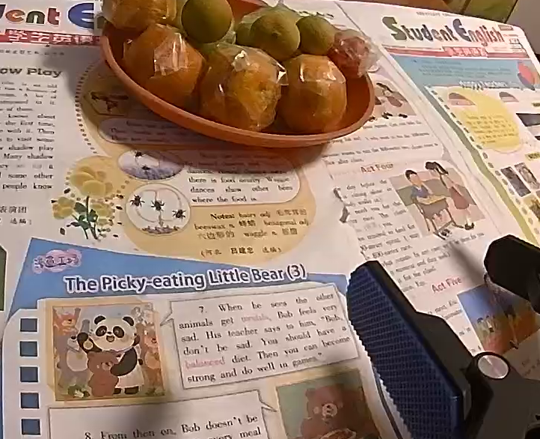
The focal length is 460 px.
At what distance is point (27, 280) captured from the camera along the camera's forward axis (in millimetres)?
155

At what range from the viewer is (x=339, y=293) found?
20.2 centimetres

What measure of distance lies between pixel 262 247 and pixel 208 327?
4.6cm

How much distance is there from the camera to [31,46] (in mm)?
229

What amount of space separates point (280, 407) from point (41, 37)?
238 mm

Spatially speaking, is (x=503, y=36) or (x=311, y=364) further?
(x=503, y=36)

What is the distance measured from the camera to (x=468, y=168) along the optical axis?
0.965ft

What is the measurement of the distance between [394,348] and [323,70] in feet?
0.548

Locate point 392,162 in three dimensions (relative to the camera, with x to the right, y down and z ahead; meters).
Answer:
(0.074, -0.031, 0.269)

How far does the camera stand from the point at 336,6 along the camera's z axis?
1.259 feet

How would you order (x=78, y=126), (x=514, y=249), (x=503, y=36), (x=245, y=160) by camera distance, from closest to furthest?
1. (x=514, y=249)
2. (x=78, y=126)
3. (x=245, y=160)
4. (x=503, y=36)

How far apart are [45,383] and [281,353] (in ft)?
0.287

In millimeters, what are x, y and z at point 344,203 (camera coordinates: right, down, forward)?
(38, -7, 235)

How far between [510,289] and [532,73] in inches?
16.43

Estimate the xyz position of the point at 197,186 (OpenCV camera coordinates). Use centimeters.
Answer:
(-3.3, -1.5, 21.0)

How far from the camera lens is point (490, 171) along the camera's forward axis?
0.302 metres

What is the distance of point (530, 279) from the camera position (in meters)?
0.139

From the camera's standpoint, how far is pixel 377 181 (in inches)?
10.02

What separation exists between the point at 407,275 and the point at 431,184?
73 mm

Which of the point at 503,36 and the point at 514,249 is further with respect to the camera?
the point at 503,36

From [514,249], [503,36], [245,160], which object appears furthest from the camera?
[503,36]

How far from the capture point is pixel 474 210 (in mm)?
270

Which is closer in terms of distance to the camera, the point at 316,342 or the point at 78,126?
the point at 316,342
